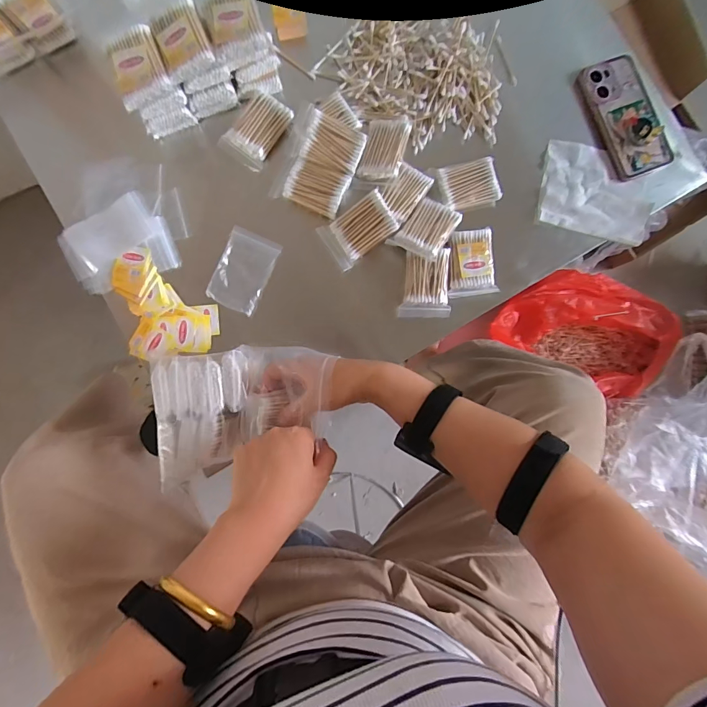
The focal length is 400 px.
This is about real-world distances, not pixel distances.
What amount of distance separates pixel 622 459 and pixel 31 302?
1.348 m

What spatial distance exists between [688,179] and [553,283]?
38.5cm

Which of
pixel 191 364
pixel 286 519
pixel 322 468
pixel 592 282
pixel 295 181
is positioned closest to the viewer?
pixel 286 519

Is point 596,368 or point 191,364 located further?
point 596,368

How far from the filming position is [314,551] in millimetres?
443

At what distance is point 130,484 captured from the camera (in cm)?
48.2

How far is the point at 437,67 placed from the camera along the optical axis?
52.0 centimetres

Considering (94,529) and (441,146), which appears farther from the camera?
(441,146)

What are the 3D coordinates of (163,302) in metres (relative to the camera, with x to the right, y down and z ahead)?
(-0.239, -0.064, 0.507)

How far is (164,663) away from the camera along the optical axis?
0.857 ft

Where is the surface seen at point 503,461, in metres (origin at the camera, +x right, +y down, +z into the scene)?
(0.121, 0.087, 0.325)

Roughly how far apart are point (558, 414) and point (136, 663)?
432 mm

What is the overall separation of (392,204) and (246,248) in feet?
0.635

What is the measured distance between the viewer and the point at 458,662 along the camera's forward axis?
21.0 cm

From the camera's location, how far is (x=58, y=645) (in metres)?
0.390

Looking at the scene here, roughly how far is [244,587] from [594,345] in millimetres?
947

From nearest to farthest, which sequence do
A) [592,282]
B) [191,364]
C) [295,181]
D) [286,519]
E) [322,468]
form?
[286,519] → [322,468] → [191,364] → [295,181] → [592,282]

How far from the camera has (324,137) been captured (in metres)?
0.496

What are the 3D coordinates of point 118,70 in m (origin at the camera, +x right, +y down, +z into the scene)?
(-0.256, -0.309, 0.440)

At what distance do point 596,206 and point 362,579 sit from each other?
537mm

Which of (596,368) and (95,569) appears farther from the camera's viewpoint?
(596,368)

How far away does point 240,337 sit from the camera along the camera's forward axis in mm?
544

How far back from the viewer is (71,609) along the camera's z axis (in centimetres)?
39.4
